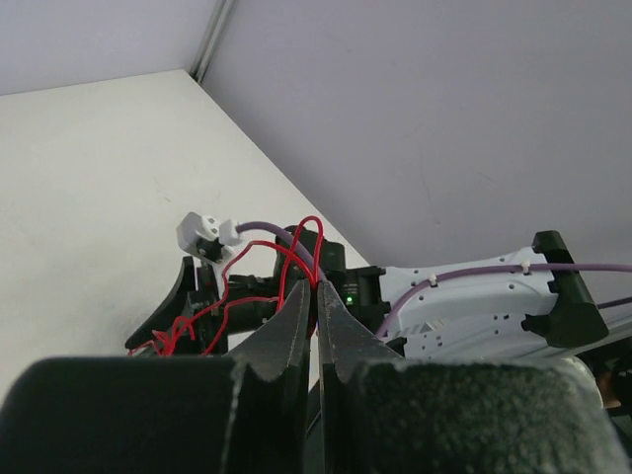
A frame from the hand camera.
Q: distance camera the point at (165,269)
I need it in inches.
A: 24.7 in or so.
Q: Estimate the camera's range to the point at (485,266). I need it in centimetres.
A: 41.4 cm, roughly.
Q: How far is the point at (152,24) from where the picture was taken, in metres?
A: 0.750 m.
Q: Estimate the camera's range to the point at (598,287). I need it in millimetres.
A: That's 732 mm.
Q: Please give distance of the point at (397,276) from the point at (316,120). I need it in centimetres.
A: They're about 55.2 cm apart.
